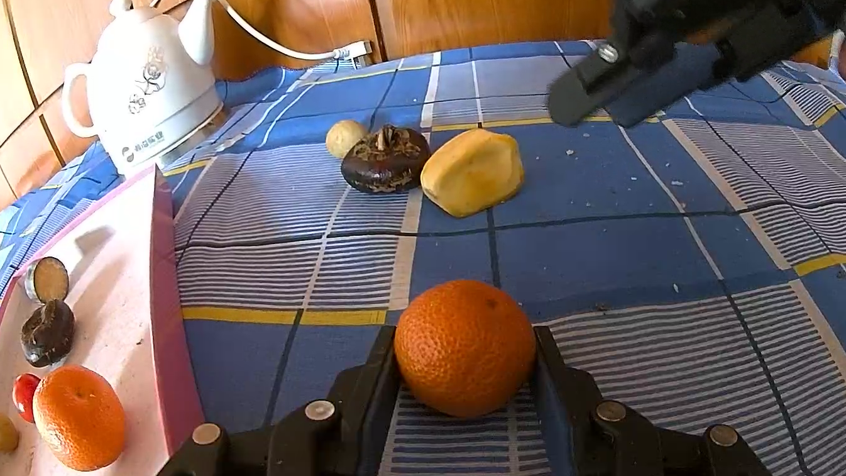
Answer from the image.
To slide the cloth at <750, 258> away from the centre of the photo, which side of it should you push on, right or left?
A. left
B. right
A. left

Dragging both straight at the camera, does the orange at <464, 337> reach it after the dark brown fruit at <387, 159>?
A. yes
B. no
B. no

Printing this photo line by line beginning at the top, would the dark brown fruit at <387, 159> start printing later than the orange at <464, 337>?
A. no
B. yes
A. no

